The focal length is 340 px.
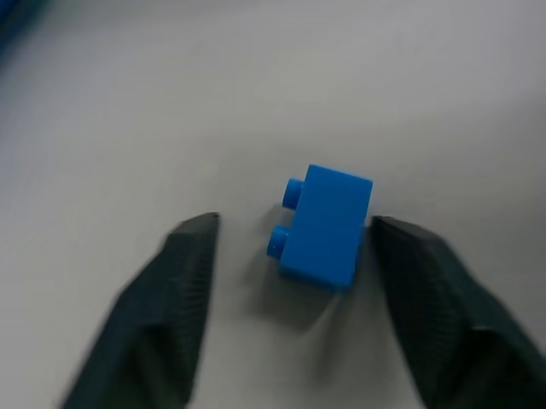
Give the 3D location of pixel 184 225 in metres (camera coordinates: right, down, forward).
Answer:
(-0.024, 0.005, 0.094)

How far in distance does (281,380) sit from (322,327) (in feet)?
0.059

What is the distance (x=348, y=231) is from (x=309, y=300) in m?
0.025

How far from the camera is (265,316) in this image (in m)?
0.098

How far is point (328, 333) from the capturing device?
0.096m

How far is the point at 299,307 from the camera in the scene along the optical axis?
0.326ft

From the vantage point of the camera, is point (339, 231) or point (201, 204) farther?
point (201, 204)

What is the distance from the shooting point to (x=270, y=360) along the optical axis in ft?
0.306

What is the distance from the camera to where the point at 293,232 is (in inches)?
3.58

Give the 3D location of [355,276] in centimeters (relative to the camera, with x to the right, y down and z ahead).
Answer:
(2.5, 2.1, 10.1)

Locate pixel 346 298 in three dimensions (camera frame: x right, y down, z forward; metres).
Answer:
(0.022, 0.027, 0.099)

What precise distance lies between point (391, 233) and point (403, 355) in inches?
1.26

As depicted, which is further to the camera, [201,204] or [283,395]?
[201,204]

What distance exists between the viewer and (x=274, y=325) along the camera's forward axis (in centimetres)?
9.7

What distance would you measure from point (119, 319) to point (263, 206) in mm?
58

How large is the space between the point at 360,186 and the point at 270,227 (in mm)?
31

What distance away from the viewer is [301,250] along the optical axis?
0.089 m

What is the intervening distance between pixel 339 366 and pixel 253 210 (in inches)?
2.08

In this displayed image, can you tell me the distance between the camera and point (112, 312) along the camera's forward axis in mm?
65

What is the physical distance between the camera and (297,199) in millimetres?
101
